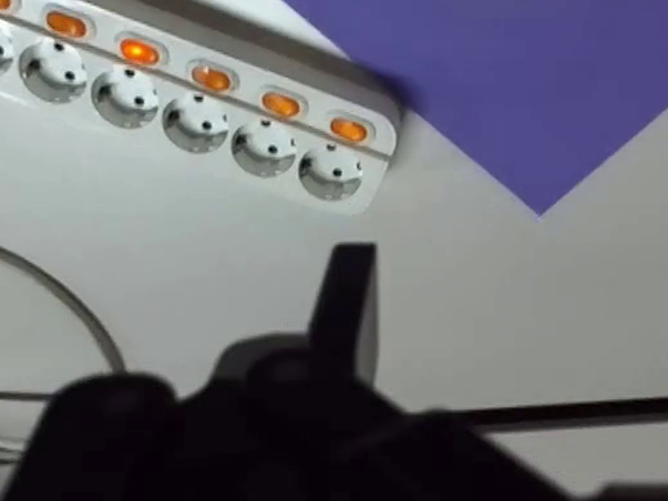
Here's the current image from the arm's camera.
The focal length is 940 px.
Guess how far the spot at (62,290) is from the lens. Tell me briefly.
Roughly 27.3 inches from the viewpoint.
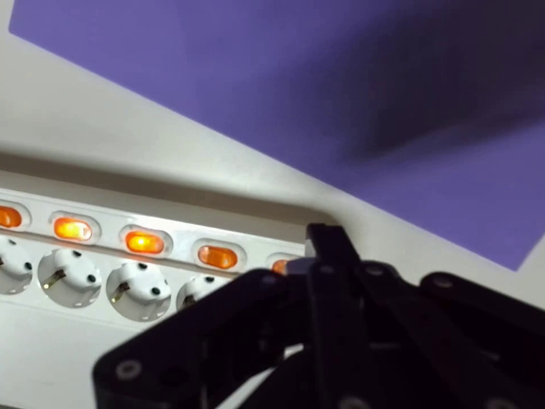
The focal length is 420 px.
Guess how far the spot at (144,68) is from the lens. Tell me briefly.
Roughly 9.3 inches from the viewpoint.
